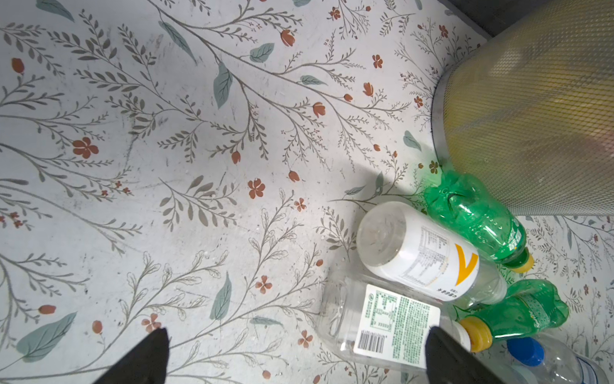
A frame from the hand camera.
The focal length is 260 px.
- Along the viewing direction, how far away is the green-printed label at (x=386, y=324) in mm? Number only.
= 228
- Quick one: the blue cap at (x=526, y=351) nearer the lens than the spot at (x=216, y=100)?
= No.
- The spot at (x=514, y=75) and the spot at (x=120, y=35): which one is nearer to the camera?
= spot at (x=120, y=35)
- How much further away from here is the spot at (x=414, y=185) than the spot at (x=586, y=111) in mm? Number only.
= 96
